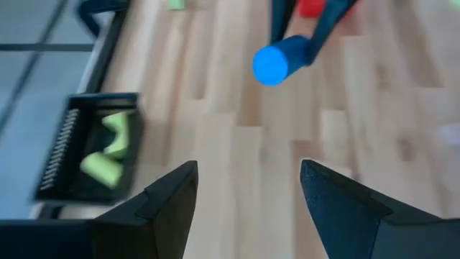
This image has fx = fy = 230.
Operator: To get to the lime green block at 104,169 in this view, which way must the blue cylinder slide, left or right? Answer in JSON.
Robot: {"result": "left"}
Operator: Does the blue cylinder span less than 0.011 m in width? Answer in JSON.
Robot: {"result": false}
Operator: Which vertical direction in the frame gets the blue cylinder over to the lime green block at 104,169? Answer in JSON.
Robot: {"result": "down"}
